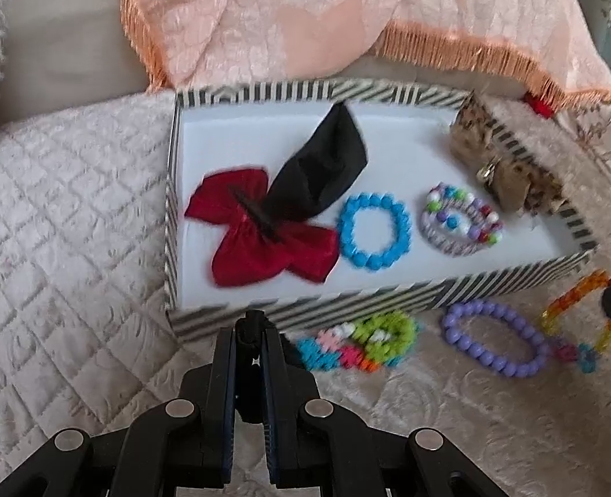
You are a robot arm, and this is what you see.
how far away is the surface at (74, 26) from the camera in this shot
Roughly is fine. Roughly 31 cm.
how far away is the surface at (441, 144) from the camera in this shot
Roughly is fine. Roughly 34 cm.
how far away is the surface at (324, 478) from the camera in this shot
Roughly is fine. Roughly 6 cm.
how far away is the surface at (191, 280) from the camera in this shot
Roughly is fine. Roughly 20 cm.
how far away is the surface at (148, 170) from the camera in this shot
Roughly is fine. Roughly 27 cm.
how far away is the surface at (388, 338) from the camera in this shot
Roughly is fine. Roughly 18 cm.
